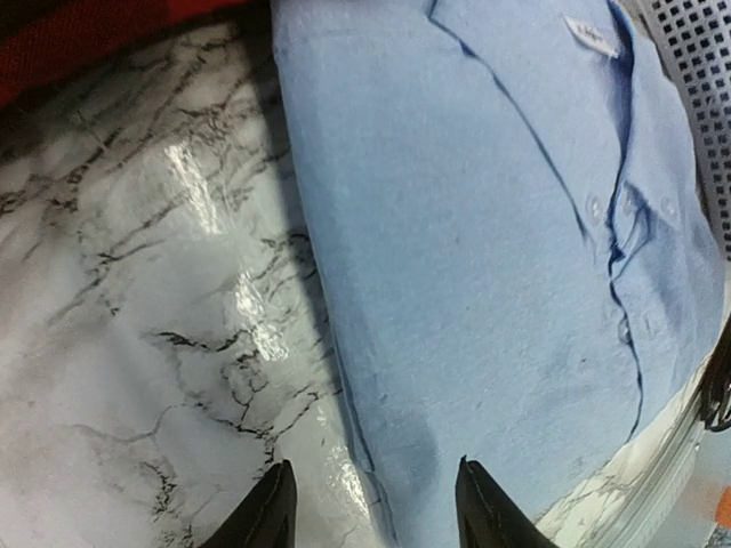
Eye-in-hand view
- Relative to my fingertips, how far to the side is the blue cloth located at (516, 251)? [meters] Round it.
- 0.05 m right
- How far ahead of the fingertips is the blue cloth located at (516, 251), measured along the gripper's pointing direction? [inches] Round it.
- 2 in
